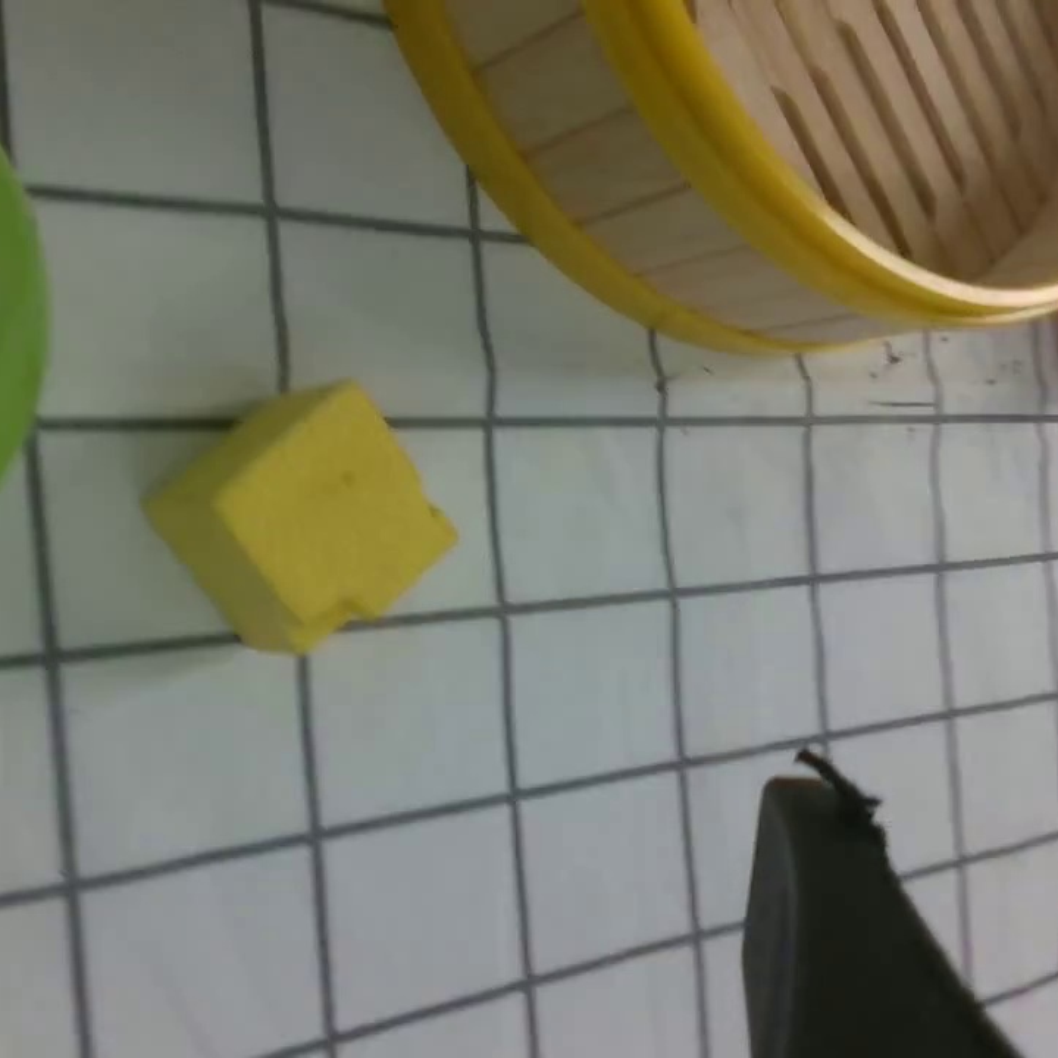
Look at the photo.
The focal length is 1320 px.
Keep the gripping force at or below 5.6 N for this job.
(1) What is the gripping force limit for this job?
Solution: 5.6 N
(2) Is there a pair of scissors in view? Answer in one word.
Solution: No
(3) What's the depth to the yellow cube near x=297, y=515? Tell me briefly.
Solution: 21.8 cm, roughly.
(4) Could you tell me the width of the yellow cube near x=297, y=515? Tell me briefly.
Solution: roughly 4.6 cm
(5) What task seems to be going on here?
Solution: The gripper seems to be getting ready to pick up a block, perhaps to put it in the round wooden basket.
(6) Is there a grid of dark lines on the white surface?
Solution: Yes, there is.
